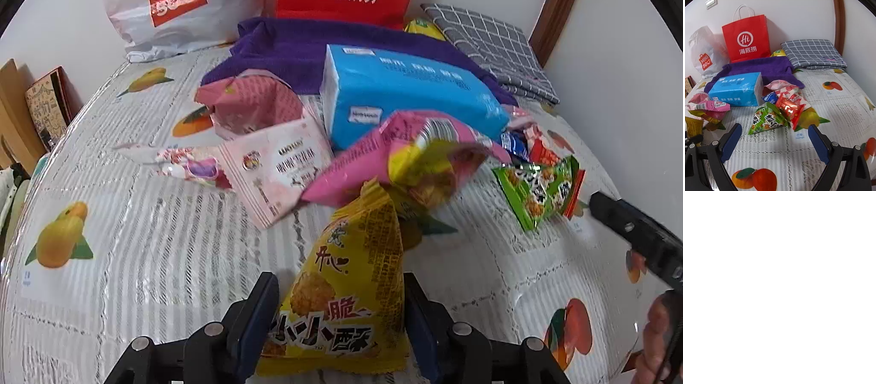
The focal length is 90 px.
Order the green packet at column 767, row 119 and the lacy tablecloth at column 839, row 103 by distance to the camera: which is closest? Answer: the green packet
Find the depth of the red bag at column 746, row 39. Roughly is fine. Answer: 37 centimetres
Estimate how far from the lens the tissue pack at column 737, row 89 is. Roughly is fine. Answer: 20 centimetres
